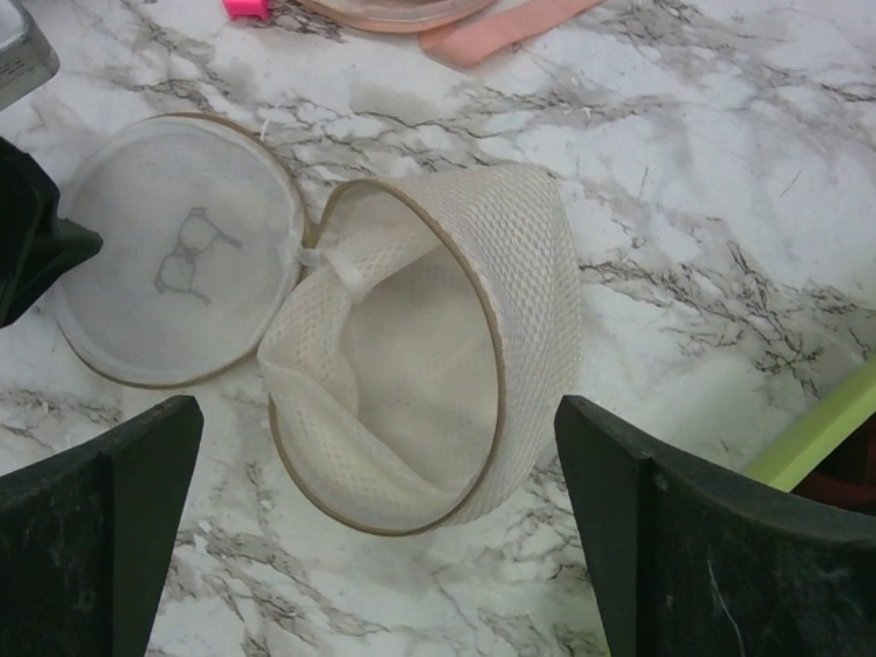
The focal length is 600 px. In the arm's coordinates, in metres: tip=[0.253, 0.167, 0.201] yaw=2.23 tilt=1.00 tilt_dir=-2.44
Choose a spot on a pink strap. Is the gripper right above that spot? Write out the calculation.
Pink strap: at (503, 36)
Going straight down, the gripper lands at: (408, 404)
Gap right in the image ≈ 0.058 m
Gap up in the image ≈ 0.210 m
Image right, in the arm's axes = (cos(yaw), sin(yaw)) = (cos(2.23), sin(2.23)) = (-0.612, 0.790)
Image up, in the arm's axes = (-sin(yaw), cos(yaw)) = (-0.790, -0.612)
Move = gap right · image right + gap up · image up = 0.058 · (-0.612, 0.790) + 0.210 · (-0.790, -0.612) = (-0.201, -0.083) m
Goal = tip + move = (0.253, 0.167) + (-0.201, -0.083) = (0.052, 0.084) m
Distance to move = √((-0.201)² + (-0.083)²) = 0.217 m
Lined up (within 0.02 m)? 0.217 ≥ 0.02, so no
